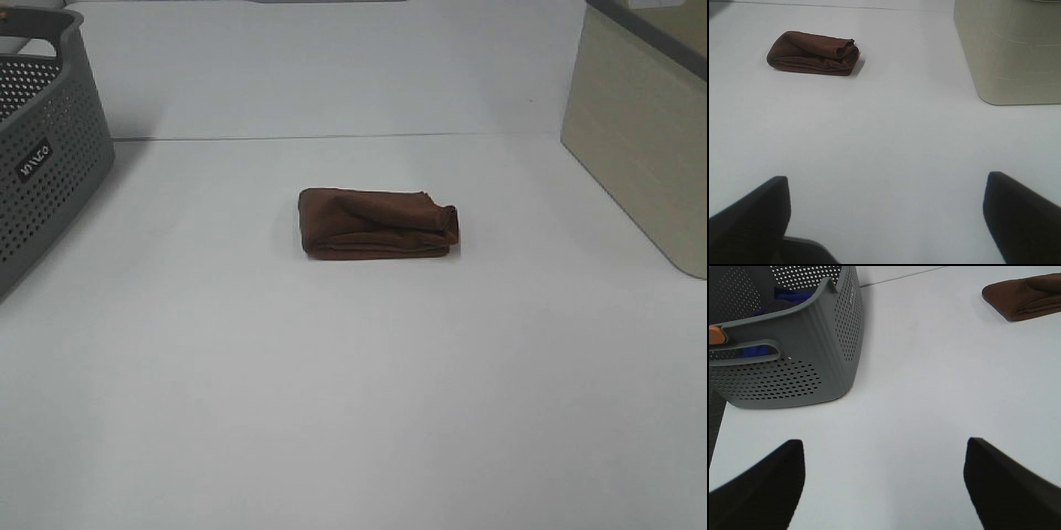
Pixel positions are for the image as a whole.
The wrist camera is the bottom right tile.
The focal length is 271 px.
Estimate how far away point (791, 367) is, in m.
0.377
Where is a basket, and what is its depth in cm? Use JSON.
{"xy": [803, 370], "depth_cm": 38.4}
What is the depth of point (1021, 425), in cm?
38.8
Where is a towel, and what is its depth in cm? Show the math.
Position in the image: (1025, 297)
Endpoints: (1020, 278), (1026, 319)
Size in pixels = √((1026 − 1020)² + (319 − 278)²) = 41 px
Physical size ≈ 8.0 cm
Distance from the camera = focal length × physical size ÷ size in pixels = 271 × 8.0 ÷ 41 = 52.9 cm
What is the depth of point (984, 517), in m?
0.103
